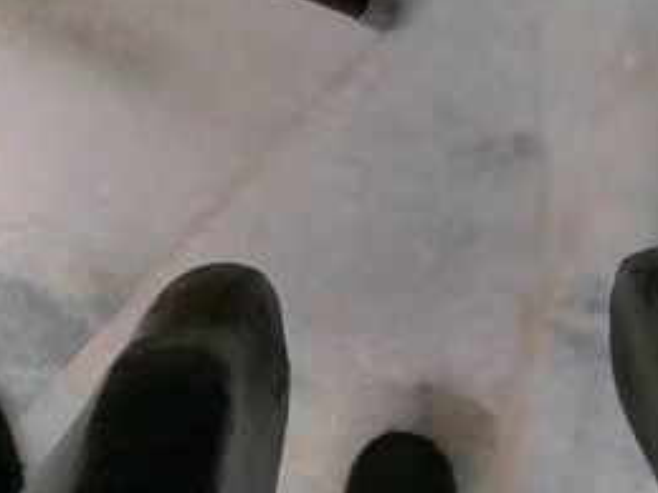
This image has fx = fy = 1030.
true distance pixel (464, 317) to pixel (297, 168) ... 14.6 cm
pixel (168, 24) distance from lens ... 69.1 cm
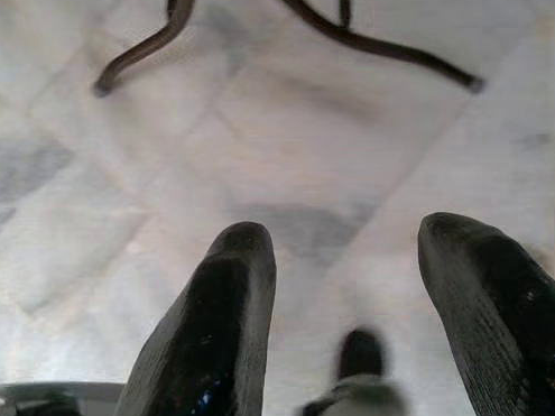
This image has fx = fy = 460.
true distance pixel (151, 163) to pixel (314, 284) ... 34.0 cm
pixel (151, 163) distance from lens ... 77.2 cm
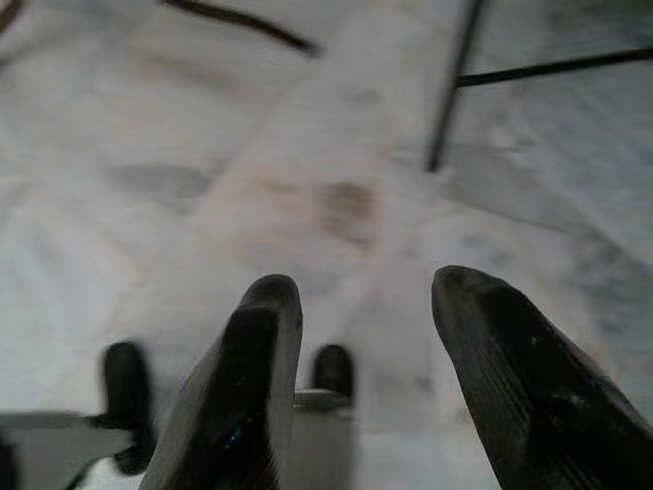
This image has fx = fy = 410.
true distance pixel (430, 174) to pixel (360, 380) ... 34.9 cm
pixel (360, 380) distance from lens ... 61.1 cm
